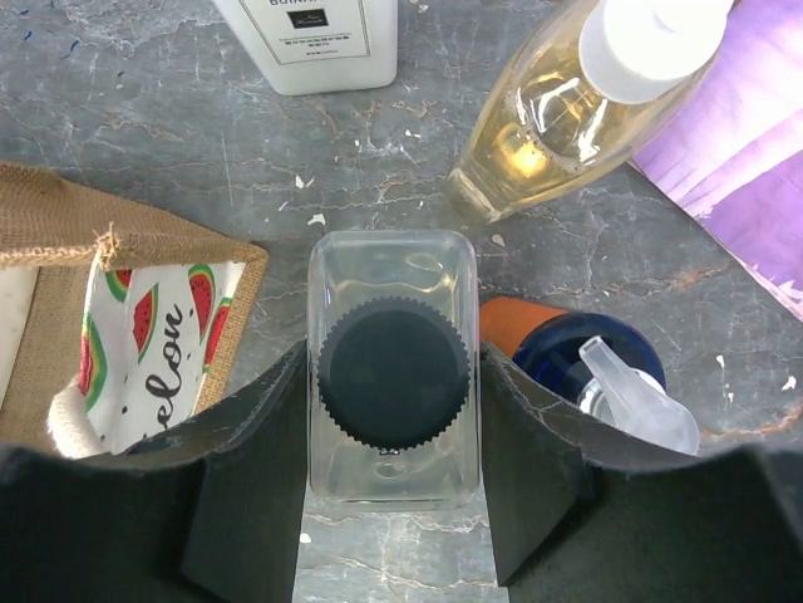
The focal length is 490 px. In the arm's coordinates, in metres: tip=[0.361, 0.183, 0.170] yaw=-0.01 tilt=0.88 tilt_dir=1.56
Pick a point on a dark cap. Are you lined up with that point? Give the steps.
Dark cap: pixel (394, 358)
Going straight down, the gripper lands at: (395, 358)
Error right in the image ≈ 0.001 m
Error up in the image ≈ 0.004 m
Image right, in the arm's axes = (cos(yaw), sin(yaw)) = (cos(-0.01), sin(-0.01)) = (1.000, -0.010)
Image up, in the arm's axes = (-sin(yaw), cos(yaw)) = (0.010, 1.000)
Move = error right * image right + error up * image up = 0.001 * (1.000, -0.010) + 0.004 * (0.010, 1.000) = (0.001, 0.004) m
New position = tip + move = (0.361, 0.183) + (0.001, 0.004) = (0.362, 0.187) m
Distance to move = sqrt(0.001^2 + 0.004^2) = 0.004 m
Lined up (within 0.02 m)? 0.004 < 0.02, so yes
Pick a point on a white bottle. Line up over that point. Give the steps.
White bottle: pixel (310, 47)
Going straight down, the gripper lands at: (395, 358)
Error right in the image ≈ -0.040 m
Error up in the image ≈ 0.138 m
Image right, in the arm's axes = (cos(yaw), sin(yaw)) = (cos(-0.01), sin(-0.01)) = (1.000, -0.010)
Image up, in the arm's axes = (-sin(yaw), cos(yaw)) = (0.010, 1.000)
Move = error right * image right + error up * image up = -0.040 * (1.000, -0.010) + 0.138 * (0.010, 1.000) = (-0.039, 0.138) m
New position = tip + move = (0.361, 0.183) + (-0.039, 0.138) = (0.322, 0.321) m
Distance to move = sqrt((-0.039)^2 + 0.138^2) = 0.143 m
Lined up already (within 0.02 m)? 0.143 >= 0.02, so no
